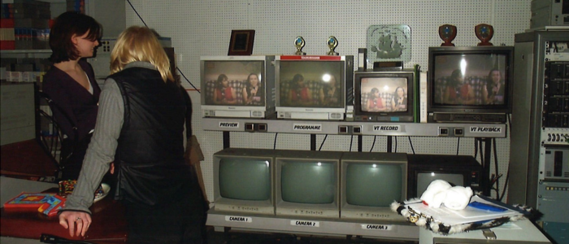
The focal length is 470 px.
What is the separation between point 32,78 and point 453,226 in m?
4.21

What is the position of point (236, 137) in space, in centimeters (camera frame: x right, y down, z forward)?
(-47, 15, 457)

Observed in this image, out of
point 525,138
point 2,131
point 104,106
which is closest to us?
point 2,131

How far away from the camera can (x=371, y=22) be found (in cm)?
416

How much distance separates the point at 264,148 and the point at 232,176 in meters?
0.80

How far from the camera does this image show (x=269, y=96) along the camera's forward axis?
381 cm

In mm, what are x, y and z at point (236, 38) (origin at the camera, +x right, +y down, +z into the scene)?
(-433, -745, 4188)

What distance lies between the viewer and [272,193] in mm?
3705

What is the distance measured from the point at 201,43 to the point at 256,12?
0.62 m

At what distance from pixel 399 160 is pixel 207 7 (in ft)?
7.61

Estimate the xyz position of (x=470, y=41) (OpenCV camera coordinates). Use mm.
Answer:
(1607, -693, 4051)

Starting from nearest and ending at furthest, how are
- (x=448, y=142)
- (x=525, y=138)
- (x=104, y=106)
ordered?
(x=104, y=106)
(x=525, y=138)
(x=448, y=142)

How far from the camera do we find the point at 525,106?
11.5 feet

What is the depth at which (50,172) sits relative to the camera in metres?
2.13

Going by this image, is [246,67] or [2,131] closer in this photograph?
[2,131]

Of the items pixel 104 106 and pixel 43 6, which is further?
pixel 43 6

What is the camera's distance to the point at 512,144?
152 inches

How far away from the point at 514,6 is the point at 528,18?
15 centimetres

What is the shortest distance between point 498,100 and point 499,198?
1.15 m

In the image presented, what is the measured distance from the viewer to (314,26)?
4.27 m

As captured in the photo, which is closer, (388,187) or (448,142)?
(388,187)

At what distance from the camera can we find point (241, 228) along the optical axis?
437 cm

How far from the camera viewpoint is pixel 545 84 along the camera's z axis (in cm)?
333
